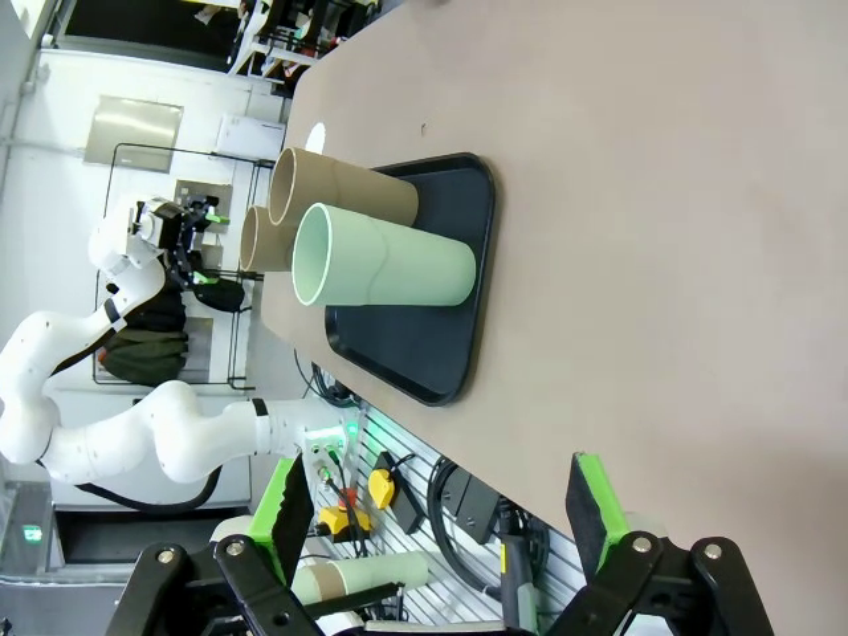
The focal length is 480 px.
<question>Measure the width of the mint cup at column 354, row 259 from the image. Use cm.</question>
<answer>Roughly 7.2 centimetres.</answer>
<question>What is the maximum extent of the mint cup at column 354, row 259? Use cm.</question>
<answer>close to 17.2 centimetres</answer>
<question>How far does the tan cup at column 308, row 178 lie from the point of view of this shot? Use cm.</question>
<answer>Depth: 45.9 centimetres.</answer>
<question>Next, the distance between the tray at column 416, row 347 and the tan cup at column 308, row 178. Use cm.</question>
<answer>About 22.2 centimetres.</answer>
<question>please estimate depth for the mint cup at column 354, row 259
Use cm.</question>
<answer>The camera is 37.7 centimetres from the mint cup at column 354, row 259.</answer>
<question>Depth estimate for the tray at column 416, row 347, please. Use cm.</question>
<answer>54.5 centimetres, roughly.</answer>
